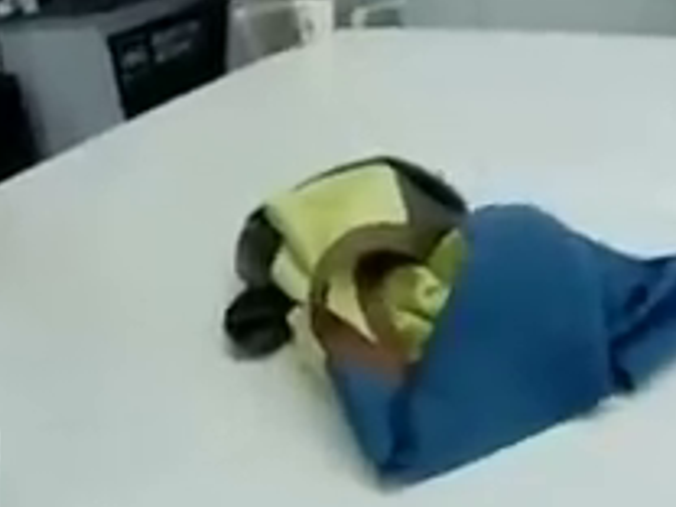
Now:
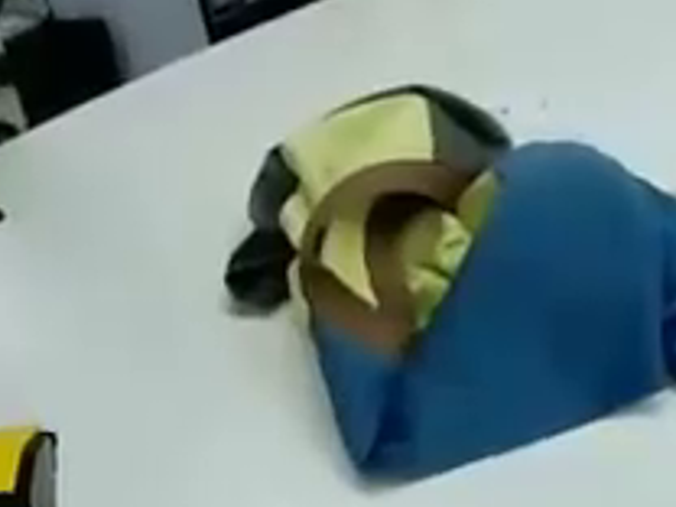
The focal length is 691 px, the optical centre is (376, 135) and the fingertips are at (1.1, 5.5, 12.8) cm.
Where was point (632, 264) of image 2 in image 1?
[580, 302]
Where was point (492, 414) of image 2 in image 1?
[477, 423]
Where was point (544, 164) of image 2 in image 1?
[501, 224]
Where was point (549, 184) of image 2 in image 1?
[508, 241]
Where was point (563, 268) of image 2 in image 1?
[525, 307]
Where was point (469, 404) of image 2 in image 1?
[459, 416]
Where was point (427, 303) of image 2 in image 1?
[414, 339]
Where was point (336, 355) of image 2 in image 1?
[350, 382]
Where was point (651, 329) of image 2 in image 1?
[600, 352]
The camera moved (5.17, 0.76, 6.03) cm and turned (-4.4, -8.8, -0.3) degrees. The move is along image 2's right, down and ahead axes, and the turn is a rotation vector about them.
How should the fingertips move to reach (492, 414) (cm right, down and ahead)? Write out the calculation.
In image 1: (477, 423)
Lens distortion: noticeable, but triangulation still works here
With the camera's turn undone = (477, 423) rotated by (4.4, 8.8, 0.3) degrees = (583, 372)
Parallax in x = 583 - 492 = 91 px
Pixels from centre = 583 - 376 = 207 px
Depth = (focal length · move right - pixels from centre · move ahead) / parallax = (691 · 5.17 - 207 · 6.03) / 91 = (3572.47 - 1248.21) / 91 = 2324.26 / 91 = 25.5 cm
Right of the camera ≈ 4.6 cm
Down from the camera ≈ 11.0 cm
From the fingertips = (right, down, depth) - fingertips = (4.6, 11.0, 25.5) - (1.1, 5.5, 12.8) = (3.5, 5.5, 12.7) cm
Between the fingers? no
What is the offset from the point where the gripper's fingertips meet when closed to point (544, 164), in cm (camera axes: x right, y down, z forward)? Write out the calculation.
In image 1: (501, 224)
Lens distortion: small
With the camera's turn undone = (501, 224) rotated by (4.4, 8.8, 0.3) degrees = (613, 174)
Parallax in x = 613 - 544 = 69 px
Pixels from centre = 613 - 376 = 237 px
Depth = (focal length · move right - pixels from centre · move ahead) / parallax = (691 · 5.17 - 237 · 6.03) / 69 = (3572.47 - 1429.11) / 69 = 2143.36 / 69 = 31.1 cm
Right of the camera ≈ 7.7 cm
Down from the camera ≈ 1.3 cm
From the fingertips = (right, down, depth) - fingertips = (7.7, 1.3, 31.1) - (1.1, 5.5, 12.8) = (6.6, -4.2, 18.3) cm
Between the fingers? no
